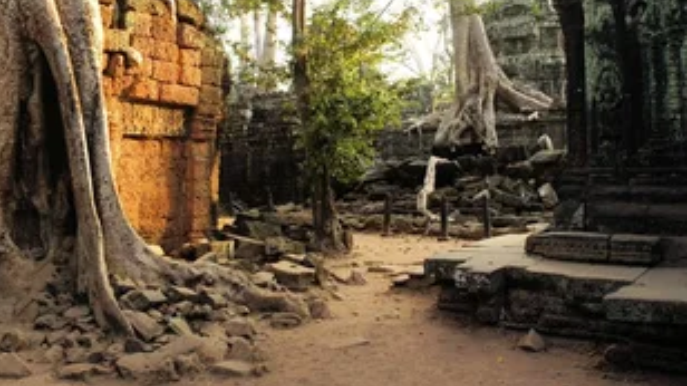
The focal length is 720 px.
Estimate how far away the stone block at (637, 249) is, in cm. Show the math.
Endpoints: (608, 247), (660, 251)
Real size ~ 36.8 cm
Size in pixels = sqrt((660 - 608)**2 + (251 - 247)**2) = 52 px
Depth = focal length * real size / size in pixels = 720 * 36.8 / 52 = 509.5 cm
